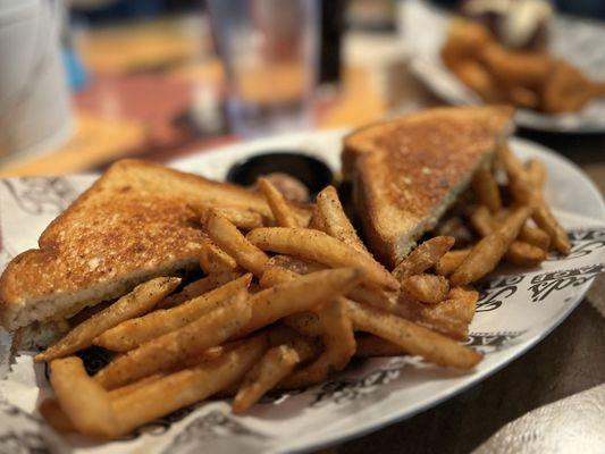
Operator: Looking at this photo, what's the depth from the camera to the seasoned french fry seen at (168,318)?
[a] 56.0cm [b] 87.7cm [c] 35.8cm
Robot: c
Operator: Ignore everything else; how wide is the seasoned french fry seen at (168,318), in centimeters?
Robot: 1.0cm.
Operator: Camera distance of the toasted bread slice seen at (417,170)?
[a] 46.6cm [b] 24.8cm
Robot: a
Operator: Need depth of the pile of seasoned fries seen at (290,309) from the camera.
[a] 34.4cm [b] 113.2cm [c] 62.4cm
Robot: a
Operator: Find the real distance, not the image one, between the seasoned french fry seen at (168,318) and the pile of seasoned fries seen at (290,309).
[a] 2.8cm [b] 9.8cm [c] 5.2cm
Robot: c
